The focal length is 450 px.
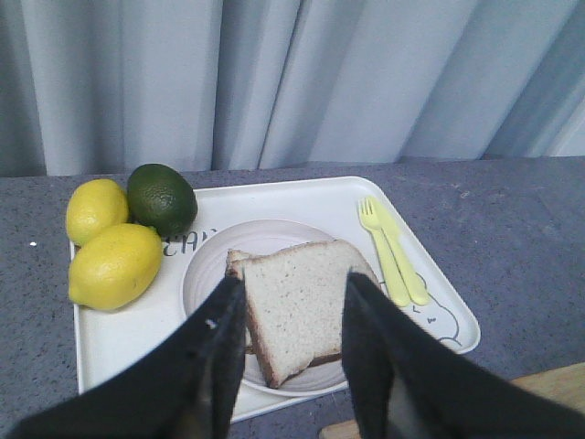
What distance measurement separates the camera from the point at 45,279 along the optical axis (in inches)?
16.38

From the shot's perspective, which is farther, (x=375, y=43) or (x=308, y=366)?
(x=375, y=43)

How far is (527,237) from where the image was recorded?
0.631 m

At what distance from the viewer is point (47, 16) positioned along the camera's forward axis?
399 millimetres

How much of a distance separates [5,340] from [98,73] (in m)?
0.273

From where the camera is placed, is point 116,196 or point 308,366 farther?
point 116,196

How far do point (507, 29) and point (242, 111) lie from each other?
366 millimetres

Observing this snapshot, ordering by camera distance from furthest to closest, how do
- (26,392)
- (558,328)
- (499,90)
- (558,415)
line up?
(499,90) > (558,328) > (26,392) > (558,415)

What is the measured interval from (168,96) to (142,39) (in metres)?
0.063

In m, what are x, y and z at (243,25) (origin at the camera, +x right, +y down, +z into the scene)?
(-0.053, -0.185, 0.478)

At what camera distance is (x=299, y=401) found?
14.93 inches

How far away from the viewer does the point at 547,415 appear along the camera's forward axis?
6.1 centimetres

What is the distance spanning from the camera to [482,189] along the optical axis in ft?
2.295

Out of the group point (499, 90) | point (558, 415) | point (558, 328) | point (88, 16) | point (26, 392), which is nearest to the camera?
point (558, 415)

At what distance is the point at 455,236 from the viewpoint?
0.602 metres

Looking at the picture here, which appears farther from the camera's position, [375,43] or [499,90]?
[499,90]

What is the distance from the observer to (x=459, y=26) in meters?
0.548

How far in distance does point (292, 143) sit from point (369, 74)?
0.133 meters

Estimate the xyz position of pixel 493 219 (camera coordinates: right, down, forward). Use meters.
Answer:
(0.287, 0.030, 0.646)

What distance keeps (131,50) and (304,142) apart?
25.1 cm

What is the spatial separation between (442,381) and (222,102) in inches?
19.80

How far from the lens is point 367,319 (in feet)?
0.308

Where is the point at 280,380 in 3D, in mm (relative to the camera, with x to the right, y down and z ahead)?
(-10, 143, 357)
